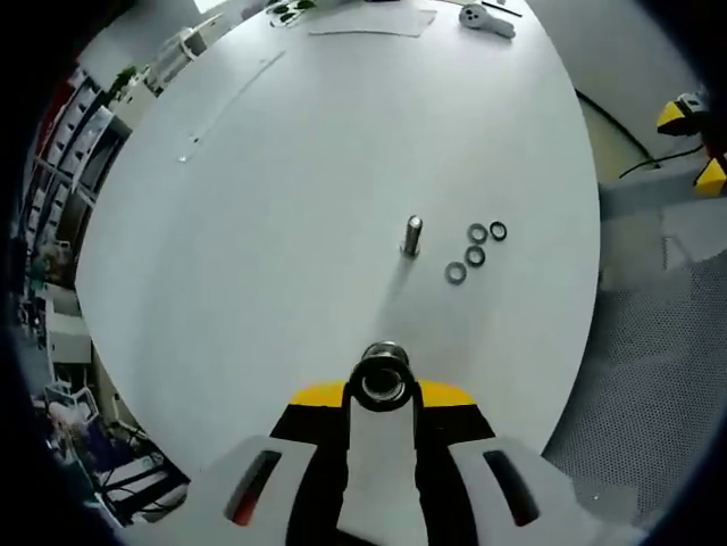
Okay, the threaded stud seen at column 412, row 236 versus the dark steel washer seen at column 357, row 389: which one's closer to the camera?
The dark steel washer, I think.
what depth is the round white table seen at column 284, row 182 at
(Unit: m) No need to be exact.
Roughly 0.23 m.
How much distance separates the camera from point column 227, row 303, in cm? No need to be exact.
Estimated at 21 cm.
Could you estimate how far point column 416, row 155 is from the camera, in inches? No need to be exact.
Looks like 9 in.
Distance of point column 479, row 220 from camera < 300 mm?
yes
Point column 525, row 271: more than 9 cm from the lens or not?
yes
